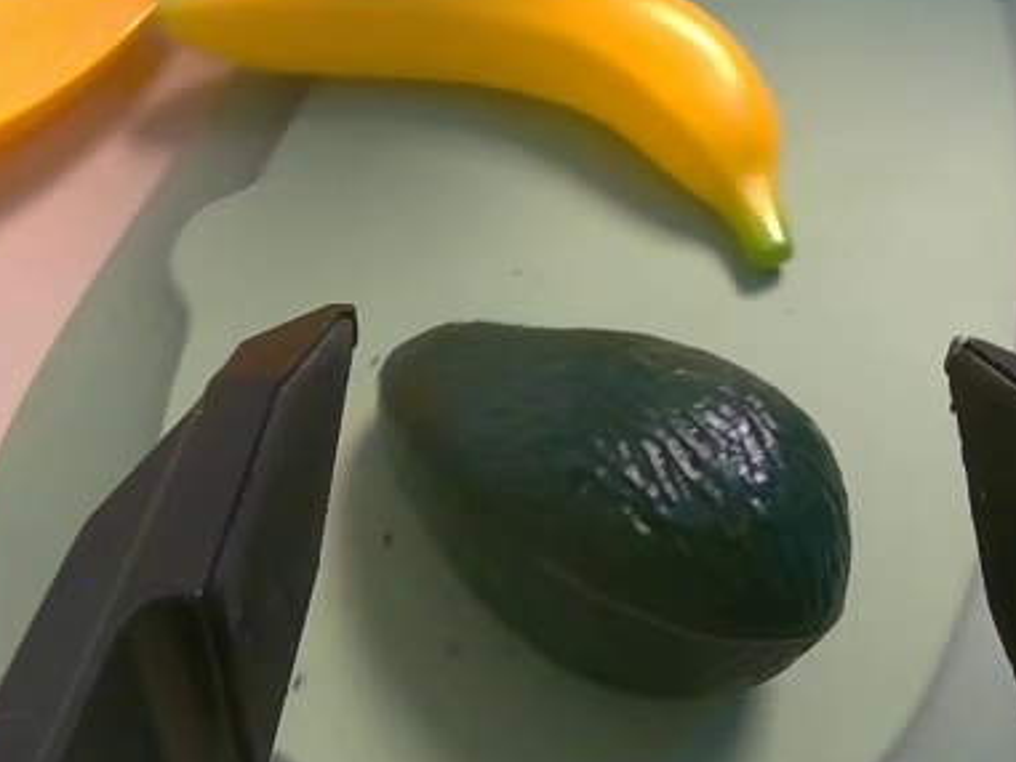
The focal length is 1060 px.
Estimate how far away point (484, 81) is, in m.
0.276
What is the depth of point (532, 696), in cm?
19.8
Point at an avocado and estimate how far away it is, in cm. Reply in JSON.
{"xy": [620, 499], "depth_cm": 16.3}
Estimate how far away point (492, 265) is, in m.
0.253
